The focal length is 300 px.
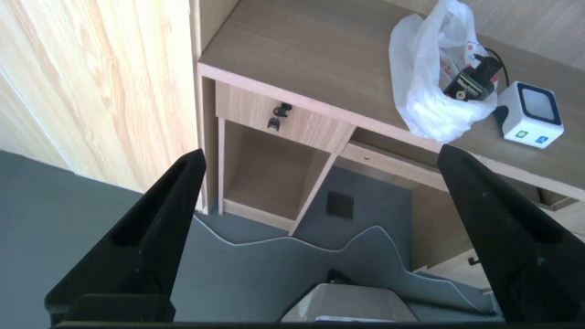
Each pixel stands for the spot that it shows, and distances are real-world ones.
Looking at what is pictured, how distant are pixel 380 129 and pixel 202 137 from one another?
1.386 feet

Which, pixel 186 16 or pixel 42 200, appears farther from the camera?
pixel 42 200

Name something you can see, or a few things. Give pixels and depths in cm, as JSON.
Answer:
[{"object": "dark bottle", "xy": [471, 82], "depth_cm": 54.4}, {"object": "scanner", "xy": [532, 114], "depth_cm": 60.0}, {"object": "shopping bag", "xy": [430, 73], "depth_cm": 52.5}]

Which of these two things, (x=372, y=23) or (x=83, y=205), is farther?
(x=83, y=205)

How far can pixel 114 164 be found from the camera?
921 mm

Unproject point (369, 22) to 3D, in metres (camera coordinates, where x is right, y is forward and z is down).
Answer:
(0.204, 0.762, -0.378)

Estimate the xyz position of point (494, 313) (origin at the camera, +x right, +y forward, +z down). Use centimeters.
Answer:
(79.8, 116.1, 55.9)

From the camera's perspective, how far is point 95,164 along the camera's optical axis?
949 mm

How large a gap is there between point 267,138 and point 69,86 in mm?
682

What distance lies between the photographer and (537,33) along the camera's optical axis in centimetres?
81.1

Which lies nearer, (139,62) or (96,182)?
(139,62)

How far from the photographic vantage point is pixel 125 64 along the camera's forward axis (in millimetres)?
591

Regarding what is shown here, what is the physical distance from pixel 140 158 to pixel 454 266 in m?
1.08

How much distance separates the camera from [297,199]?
1099 mm

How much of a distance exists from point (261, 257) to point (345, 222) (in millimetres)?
373

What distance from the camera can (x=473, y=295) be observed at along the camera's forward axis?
1.17 m

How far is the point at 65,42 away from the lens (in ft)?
1.91

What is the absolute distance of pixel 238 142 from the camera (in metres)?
0.96
